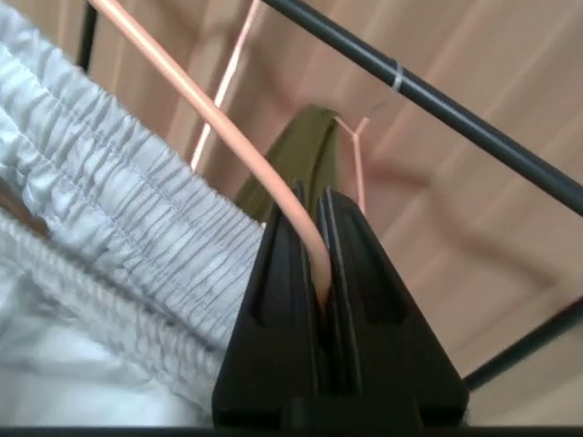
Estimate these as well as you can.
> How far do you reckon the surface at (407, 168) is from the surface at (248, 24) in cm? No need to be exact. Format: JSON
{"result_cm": 33}
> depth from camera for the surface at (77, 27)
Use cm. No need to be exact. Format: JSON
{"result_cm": 73}
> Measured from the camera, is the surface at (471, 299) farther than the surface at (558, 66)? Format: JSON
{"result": true}
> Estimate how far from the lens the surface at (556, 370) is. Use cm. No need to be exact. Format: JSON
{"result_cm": 72}
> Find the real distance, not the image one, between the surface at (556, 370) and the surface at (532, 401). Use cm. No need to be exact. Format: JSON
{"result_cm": 10}
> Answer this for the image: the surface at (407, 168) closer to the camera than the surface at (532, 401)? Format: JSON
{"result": true}
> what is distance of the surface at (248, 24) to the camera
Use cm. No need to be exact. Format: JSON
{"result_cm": 60}
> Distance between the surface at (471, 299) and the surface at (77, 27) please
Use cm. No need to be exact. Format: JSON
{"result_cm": 87}
